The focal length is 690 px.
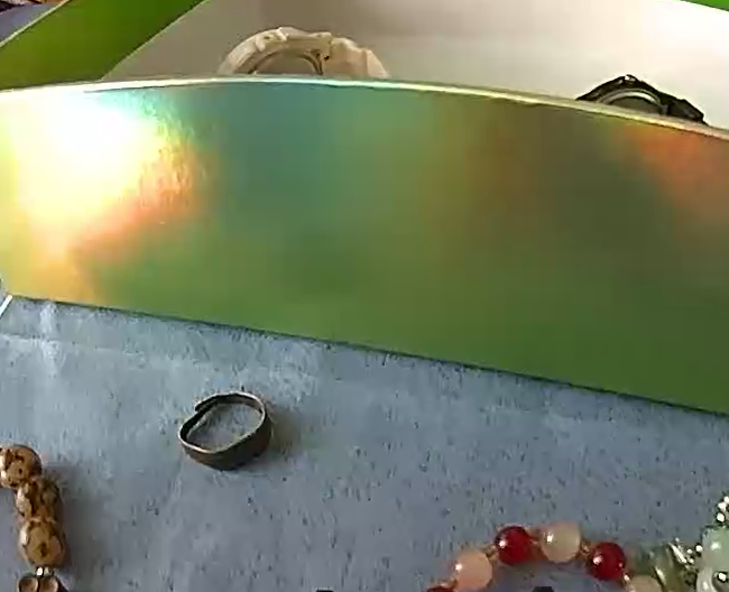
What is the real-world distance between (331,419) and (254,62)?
0.424ft

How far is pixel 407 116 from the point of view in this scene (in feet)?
0.39

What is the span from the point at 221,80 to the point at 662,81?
0.743ft

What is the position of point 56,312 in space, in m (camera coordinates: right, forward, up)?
(-0.093, 0.195, -0.001)

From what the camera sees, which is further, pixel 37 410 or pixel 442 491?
pixel 37 410

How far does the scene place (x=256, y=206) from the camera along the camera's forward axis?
14.6 cm

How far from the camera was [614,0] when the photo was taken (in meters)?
0.27

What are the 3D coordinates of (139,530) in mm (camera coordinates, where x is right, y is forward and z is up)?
(-50, 139, -49)

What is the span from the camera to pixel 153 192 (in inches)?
5.96

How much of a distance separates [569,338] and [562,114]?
54 millimetres

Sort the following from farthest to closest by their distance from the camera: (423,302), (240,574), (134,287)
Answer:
(134,287)
(423,302)
(240,574)

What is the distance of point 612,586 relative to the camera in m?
0.12

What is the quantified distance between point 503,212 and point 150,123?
0.07 m

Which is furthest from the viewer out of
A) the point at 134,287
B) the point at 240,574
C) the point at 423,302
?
the point at 134,287

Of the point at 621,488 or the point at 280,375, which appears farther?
the point at 280,375

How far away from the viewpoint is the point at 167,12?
25.4 centimetres

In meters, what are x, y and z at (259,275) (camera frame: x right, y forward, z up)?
(-0.024, 0.160, 0.005)

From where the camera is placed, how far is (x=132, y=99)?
0.440ft

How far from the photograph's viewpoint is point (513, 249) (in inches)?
5.24

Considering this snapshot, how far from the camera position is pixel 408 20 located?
0.30m

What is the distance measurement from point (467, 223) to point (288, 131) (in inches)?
1.51

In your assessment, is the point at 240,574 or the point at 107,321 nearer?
the point at 240,574

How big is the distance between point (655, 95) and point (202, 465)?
0.578 feet
